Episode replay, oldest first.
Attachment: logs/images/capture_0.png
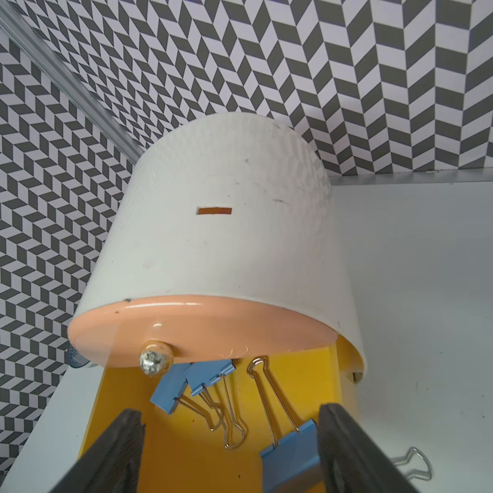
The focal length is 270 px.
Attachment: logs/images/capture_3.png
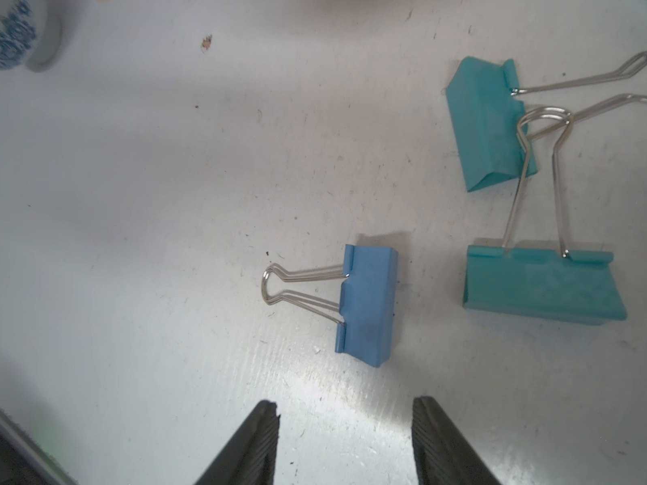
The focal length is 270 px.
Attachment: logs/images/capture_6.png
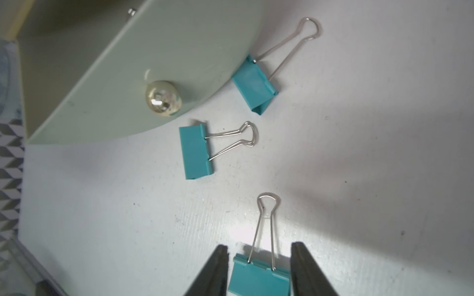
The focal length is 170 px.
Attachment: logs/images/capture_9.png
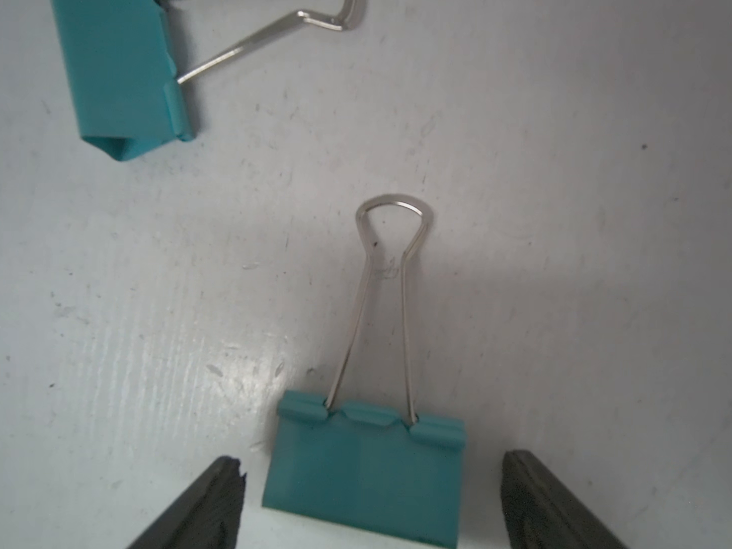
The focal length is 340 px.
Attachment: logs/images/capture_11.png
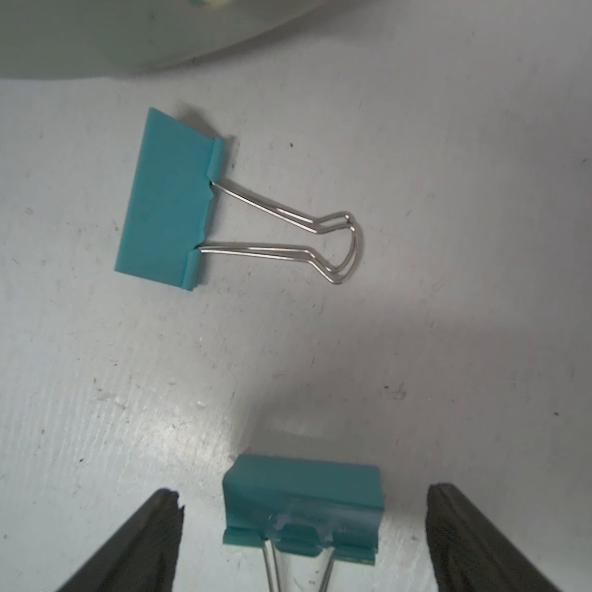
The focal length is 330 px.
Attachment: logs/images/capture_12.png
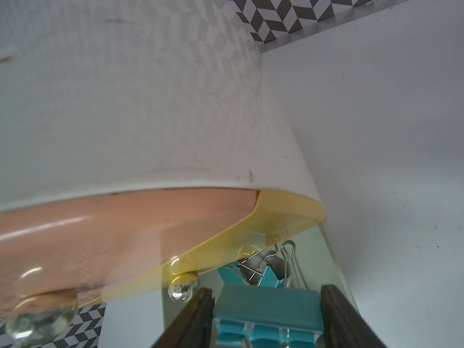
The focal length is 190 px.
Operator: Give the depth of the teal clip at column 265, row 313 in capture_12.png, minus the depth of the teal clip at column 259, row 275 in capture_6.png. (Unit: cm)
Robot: -5.8
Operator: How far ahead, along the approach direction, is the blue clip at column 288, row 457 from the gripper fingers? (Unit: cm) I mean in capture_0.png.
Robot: 5.0
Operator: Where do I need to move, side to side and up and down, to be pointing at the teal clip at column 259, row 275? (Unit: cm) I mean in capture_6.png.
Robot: right by 0.6 / down by 5.8
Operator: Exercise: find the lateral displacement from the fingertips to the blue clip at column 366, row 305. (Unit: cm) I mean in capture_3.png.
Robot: right by 1.4
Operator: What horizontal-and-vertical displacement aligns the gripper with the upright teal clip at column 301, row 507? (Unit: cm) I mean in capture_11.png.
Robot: right by 0.3 / down by 0.4
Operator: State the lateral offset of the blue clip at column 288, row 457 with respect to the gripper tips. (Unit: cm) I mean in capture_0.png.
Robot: right by 4.9
